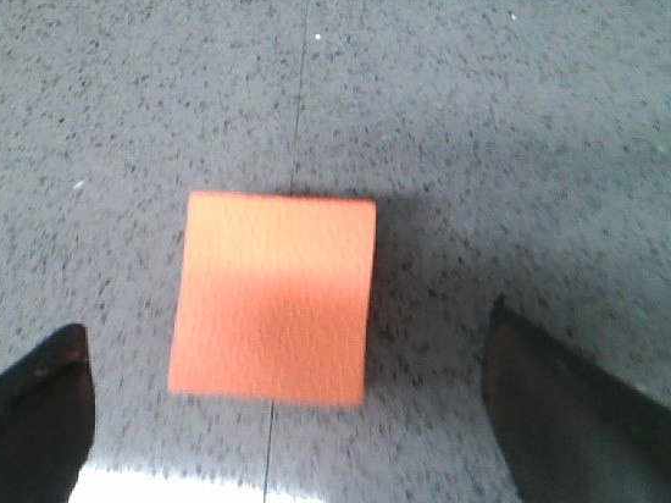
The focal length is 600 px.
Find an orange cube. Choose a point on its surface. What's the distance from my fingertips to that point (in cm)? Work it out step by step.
Where the fingertips would meet: at (292, 360), depth ≈ 11.7 cm
Orange cube: at (271, 325), depth ≈ 18.2 cm
Forward = object depth − fingertip depth = 18.2 − 11.7 = 6.5 cm
Right of the fingertips ≈ -0.5 cm
Down from the fingertips ≈ 0.7 cm
Distance = √(forward² + right² + down²) = √(6.5² + (-0.5)² + 0.7²) = 6.6 cm
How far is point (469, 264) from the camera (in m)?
0.240
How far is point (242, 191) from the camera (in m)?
0.258
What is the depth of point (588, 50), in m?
0.258
